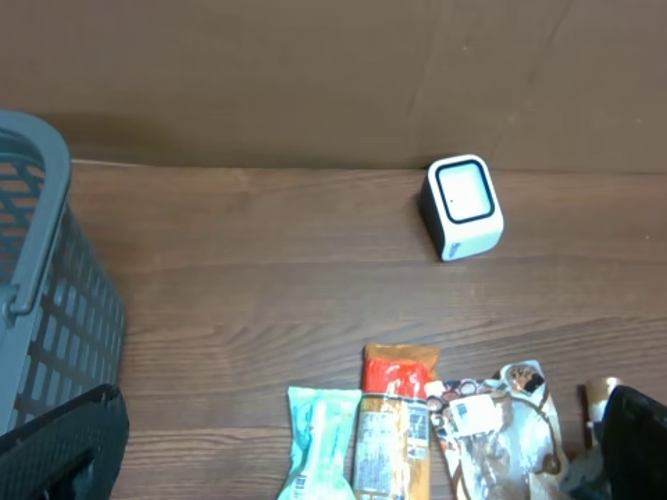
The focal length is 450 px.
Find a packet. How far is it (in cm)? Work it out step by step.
Position in the image: (493, 415)
Edge pixels: (445, 452), (558, 426)
Size in the image = √((558 − 445)² + (452 − 426)²) = 116 px
Actual size ≈ 13.9 cm
Depth = focal length × actual size ÷ size in the image = 450 × 13.9 ÷ 116 = 53.9 cm
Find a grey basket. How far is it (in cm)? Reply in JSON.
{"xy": [15, 299], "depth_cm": 29.8}
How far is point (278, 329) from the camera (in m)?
0.579
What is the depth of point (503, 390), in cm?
54.3
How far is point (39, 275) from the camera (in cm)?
30.7
